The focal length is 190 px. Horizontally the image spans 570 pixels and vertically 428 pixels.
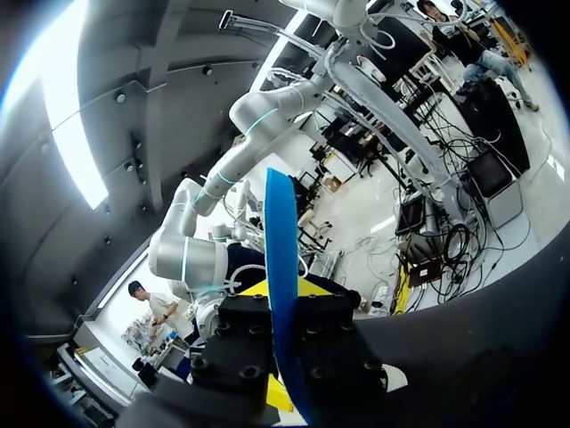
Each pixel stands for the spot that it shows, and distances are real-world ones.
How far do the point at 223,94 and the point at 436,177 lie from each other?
418.5 centimetres

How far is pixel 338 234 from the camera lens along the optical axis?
2.507 metres

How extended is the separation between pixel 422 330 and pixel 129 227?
502.8 cm

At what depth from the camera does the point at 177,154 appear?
3.591m

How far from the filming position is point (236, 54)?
266.9 centimetres

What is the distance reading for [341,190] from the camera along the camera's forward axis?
392.0 centimetres

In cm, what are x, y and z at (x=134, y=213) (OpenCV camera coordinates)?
(-355.5, 8.6, 332.2)

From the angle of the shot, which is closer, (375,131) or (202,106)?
(375,131)

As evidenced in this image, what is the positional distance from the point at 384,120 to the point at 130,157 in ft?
11.856

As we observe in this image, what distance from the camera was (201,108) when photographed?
3.203m

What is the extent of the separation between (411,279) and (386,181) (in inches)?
72.02

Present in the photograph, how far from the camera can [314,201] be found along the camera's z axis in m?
4.893

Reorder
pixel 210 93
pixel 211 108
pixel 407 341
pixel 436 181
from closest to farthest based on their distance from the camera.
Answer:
pixel 407 341 → pixel 436 181 → pixel 210 93 → pixel 211 108

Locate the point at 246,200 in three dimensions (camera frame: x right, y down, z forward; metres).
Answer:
(-0.319, -0.076, 1.460)

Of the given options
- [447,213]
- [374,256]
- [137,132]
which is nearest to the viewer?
[447,213]

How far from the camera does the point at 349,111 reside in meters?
0.828

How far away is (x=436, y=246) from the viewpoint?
752 mm

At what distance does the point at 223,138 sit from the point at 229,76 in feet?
6.474

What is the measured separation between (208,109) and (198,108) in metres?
0.346

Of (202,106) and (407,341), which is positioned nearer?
(407,341)

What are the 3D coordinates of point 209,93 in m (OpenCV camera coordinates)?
(-1.556, -2.355, 3.044)

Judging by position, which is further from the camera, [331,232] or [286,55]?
[286,55]

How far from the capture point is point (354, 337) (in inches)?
2.54
